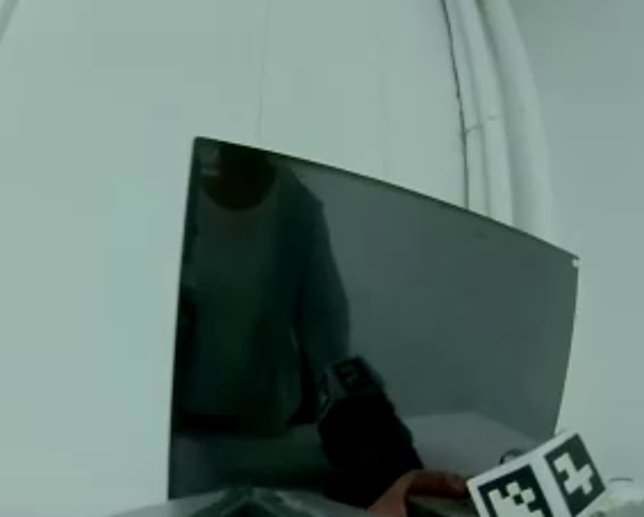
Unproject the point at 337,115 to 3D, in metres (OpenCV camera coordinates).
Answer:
(0.036, -0.283, 0.681)

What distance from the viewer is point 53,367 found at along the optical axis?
0.370m

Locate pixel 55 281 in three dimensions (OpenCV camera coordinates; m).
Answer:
(-0.370, 0.019, 0.393)

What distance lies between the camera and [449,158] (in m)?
0.828

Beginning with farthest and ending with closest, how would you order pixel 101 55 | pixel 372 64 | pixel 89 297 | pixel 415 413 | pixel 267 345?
pixel 372 64, pixel 101 55, pixel 89 297, pixel 415 413, pixel 267 345

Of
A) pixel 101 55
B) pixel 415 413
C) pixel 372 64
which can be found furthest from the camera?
pixel 372 64

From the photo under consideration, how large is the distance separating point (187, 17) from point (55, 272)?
1.689 feet

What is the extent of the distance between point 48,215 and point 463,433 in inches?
25.22

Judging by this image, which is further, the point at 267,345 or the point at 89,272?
the point at 89,272

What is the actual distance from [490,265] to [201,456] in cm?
39.6

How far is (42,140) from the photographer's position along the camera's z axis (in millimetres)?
411

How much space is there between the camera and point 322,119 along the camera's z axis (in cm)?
66.1

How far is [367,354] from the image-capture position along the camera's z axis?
0.335 meters

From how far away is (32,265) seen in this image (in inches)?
14.98

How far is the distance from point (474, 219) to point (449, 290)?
0.096 m

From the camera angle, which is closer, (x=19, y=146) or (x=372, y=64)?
(x=19, y=146)

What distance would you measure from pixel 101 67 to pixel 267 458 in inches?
24.62

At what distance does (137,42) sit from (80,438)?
656mm

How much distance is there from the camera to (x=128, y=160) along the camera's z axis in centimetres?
47.2

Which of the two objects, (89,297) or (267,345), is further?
(89,297)

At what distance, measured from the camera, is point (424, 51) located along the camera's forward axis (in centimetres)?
86.2

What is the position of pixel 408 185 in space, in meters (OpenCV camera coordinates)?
(0.183, -0.155, 0.744)

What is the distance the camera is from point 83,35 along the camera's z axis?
18.17 inches
